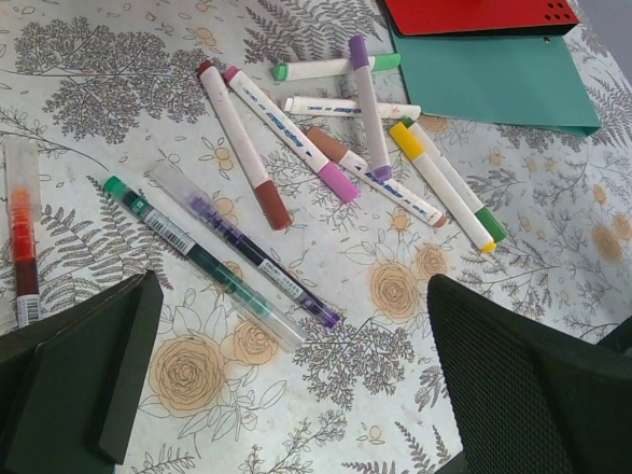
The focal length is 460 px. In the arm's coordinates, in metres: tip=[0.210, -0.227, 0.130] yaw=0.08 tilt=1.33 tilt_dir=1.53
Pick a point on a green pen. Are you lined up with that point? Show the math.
Green pen: pixel (283, 329)
Spot straight below the gripper: (198, 339)
Offset right in the picture ≈ 0.047 m
Offset up in the picture ≈ 0.008 m
Picture right, in the arm's axes = (cos(yaw), sin(yaw)) = (cos(0.08), sin(0.08)) = (0.997, 0.080)
Picture up, in the arm's axes = (-sin(yaw), cos(yaw)) = (-0.080, 0.997)
Move = offset right · picture right + offset up · picture up = 0.047 · (0.997, 0.080) + 0.008 · (-0.080, 0.997) = (0.046, 0.012) m
Goal = tip + move = (0.210, -0.227) + (0.046, 0.012) = (0.256, -0.215) m
Distance to move = √(0.046² + 0.012²) = 0.048 m
Lined up (within 0.02 m)? 0.048 ≥ 0.02, so no
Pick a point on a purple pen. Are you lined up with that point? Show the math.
Purple pen: pixel (188, 196)
Spot straight below the gripper: (198, 339)
Offset right in the picture ≈ -0.015 m
Offset up in the picture ≈ 0.079 m
Picture right, in the arm's axes = (cos(yaw), sin(yaw)) = (cos(0.08), sin(0.08)) = (0.997, 0.080)
Picture up, in the arm's axes = (-sin(yaw), cos(yaw)) = (-0.080, 0.997)
Move = offset right · picture right + offset up · picture up = -0.015 · (0.997, 0.080) + 0.079 · (-0.080, 0.997) = (-0.021, 0.078) m
Goal = tip + move = (0.210, -0.227) + (-0.021, 0.078) = (0.189, -0.149) m
Distance to move = √((-0.021)² + 0.078²) = 0.081 m
Lined up (within 0.02 m)? 0.081 ≥ 0.02, so no
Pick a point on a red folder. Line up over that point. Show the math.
Red folder: pixel (433, 8)
Spot straight below the gripper: (198, 339)
Offset right in the picture ≈ 0.189 m
Offset up in the picture ≈ 0.316 m
Picture right, in the arm's axes = (cos(yaw), sin(yaw)) = (cos(0.08), sin(0.08)) = (0.997, 0.080)
Picture up, in the arm's axes = (-sin(yaw), cos(yaw)) = (-0.080, 0.997)
Move = offset right · picture right + offset up · picture up = 0.189 · (0.997, 0.080) + 0.316 · (-0.080, 0.997) = (0.163, 0.330) m
Goal = tip + move = (0.210, -0.227) + (0.163, 0.330) = (0.373, 0.103) m
Distance to move = √(0.163² + 0.330²) = 0.368 m
Lined up already (within 0.02 m)? 0.368 ≥ 0.02, so no
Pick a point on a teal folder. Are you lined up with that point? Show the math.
Teal folder: pixel (502, 80)
Spot straight below the gripper: (198, 339)
Offset right in the picture ≈ 0.271 m
Offset up in the picture ≈ 0.265 m
Picture right, in the arm's axes = (cos(yaw), sin(yaw)) = (cos(0.08), sin(0.08)) = (0.997, 0.080)
Picture up, in the arm's axes = (-sin(yaw), cos(yaw)) = (-0.080, 0.997)
Move = offset right · picture right + offset up · picture up = 0.271 · (0.997, 0.080) + 0.265 · (-0.080, 0.997) = (0.249, 0.286) m
Goal = tip + move = (0.210, -0.227) + (0.249, 0.286) = (0.459, 0.059) m
Distance to move = √(0.249² + 0.286²) = 0.379 m
Lined up (within 0.02 m)? 0.379 ≥ 0.02, so no
